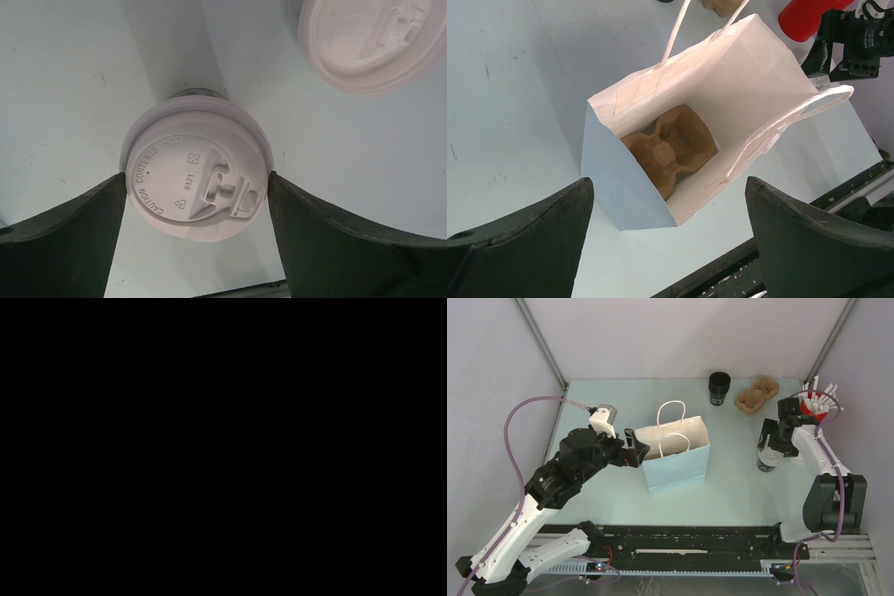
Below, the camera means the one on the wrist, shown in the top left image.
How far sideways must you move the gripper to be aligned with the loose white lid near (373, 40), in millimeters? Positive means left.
-125

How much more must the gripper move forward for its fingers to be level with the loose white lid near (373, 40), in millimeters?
96

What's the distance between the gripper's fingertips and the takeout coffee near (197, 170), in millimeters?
9

